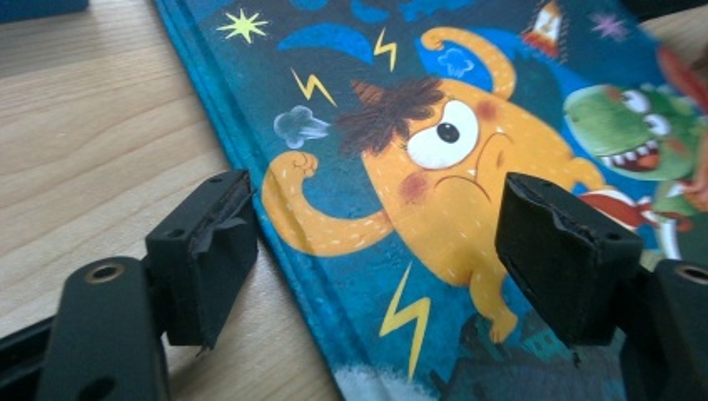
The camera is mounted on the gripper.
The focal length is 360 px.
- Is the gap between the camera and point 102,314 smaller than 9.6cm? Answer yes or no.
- yes
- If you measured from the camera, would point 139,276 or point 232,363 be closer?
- point 139,276
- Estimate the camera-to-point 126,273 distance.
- 6.3cm
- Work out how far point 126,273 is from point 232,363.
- 3.9cm
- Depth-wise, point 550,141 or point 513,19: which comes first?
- point 550,141
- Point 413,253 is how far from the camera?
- 10.9cm
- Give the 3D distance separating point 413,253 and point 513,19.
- 13.4cm
